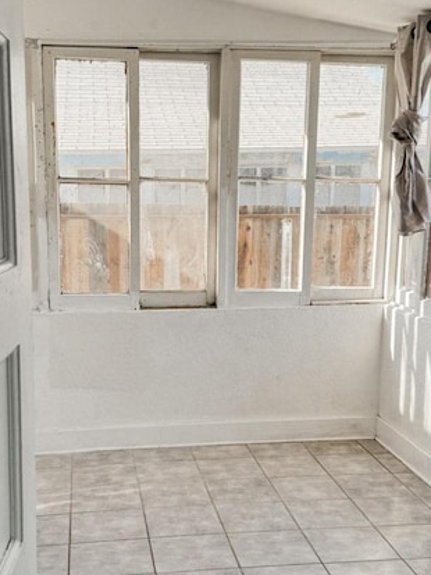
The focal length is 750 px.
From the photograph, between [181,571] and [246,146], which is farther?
[246,146]

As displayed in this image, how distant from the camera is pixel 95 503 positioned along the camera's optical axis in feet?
12.0

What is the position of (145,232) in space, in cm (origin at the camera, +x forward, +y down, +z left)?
(437, -31, 41)

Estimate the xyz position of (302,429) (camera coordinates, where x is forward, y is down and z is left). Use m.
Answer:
(4.60, 0.89, -0.54)

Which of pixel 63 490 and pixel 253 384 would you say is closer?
pixel 63 490

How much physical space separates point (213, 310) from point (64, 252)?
92 cm

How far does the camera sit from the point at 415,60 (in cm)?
396

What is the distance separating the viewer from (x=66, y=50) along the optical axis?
4.19 m

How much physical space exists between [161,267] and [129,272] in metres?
0.20

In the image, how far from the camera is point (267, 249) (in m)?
4.45

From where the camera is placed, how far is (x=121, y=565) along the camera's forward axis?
3.02m

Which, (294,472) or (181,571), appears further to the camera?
(294,472)

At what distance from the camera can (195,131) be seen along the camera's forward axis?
434 cm

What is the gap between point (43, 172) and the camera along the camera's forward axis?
13.7ft

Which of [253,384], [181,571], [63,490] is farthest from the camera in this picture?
[253,384]

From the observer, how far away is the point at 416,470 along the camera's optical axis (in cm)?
408

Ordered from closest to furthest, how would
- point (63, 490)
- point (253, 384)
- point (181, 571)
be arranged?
1. point (181, 571)
2. point (63, 490)
3. point (253, 384)

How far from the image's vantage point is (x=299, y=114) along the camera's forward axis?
4.38 meters

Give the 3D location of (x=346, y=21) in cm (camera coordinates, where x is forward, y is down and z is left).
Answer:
(424, -145, -72)

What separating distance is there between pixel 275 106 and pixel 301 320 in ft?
4.08

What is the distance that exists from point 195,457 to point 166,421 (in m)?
0.30

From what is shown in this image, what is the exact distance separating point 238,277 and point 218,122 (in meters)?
0.89

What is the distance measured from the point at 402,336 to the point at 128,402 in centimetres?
164
